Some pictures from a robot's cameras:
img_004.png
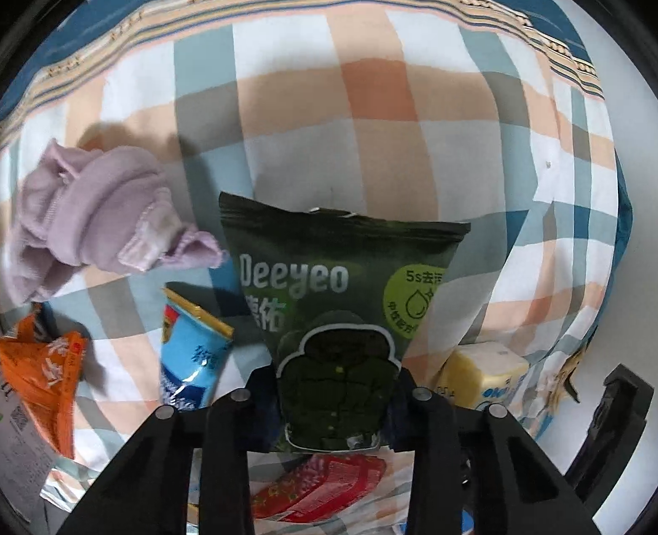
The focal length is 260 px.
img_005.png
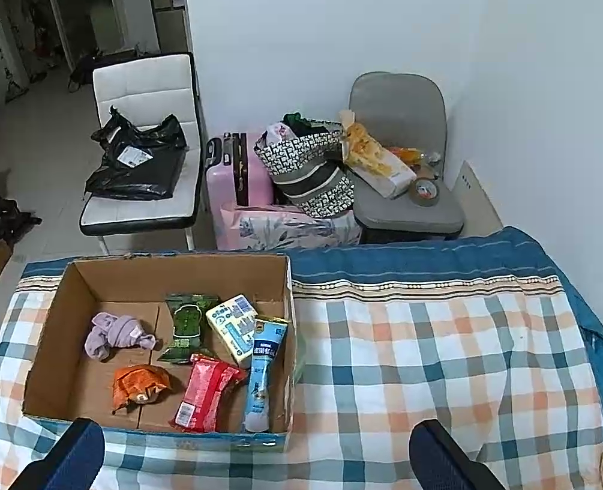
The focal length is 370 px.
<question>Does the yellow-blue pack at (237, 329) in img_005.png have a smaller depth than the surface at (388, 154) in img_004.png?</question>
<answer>no</answer>
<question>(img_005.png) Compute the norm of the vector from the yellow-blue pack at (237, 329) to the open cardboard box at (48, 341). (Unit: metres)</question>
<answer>0.268 meters</answer>
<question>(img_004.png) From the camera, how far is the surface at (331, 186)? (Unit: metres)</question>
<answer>0.097 meters</answer>
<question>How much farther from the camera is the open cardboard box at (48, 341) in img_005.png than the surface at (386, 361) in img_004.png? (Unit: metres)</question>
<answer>0.329 meters</answer>
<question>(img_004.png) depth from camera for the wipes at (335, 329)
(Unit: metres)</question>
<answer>0.071 meters</answer>
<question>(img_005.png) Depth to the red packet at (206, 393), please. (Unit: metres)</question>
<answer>0.425 meters</answer>
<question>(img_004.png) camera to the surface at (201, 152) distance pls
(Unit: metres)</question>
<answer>0.088 meters</answer>
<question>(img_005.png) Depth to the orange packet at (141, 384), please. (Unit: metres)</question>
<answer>0.422 meters</answer>
